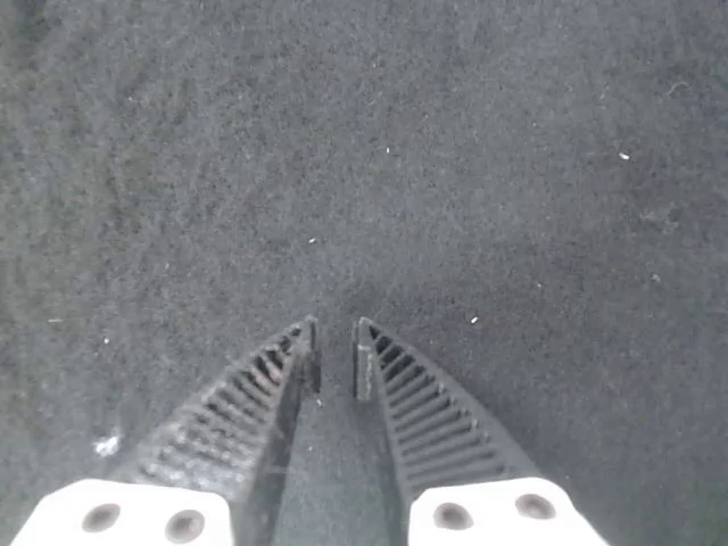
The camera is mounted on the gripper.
Pixel x=323, y=271 sits fifteen centimetres from the camera.
From the viewpoint of this photo, pixel x=711, y=509 is fourteen centimetres away.
From the viewpoint of this photo, pixel x=601, y=433 is fourteen centimetres away.
The distance between the lens and pixel x=81, y=275 is fifteen centimetres.
Judging by eye, pixel x=581, y=196 is fourteen centimetres from the camera.
The estimated depth of pixel x=114, y=166 from the camera is fifteen centimetres.
Pixel x=684, y=94 appears at a camera distance of fourteen centimetres.
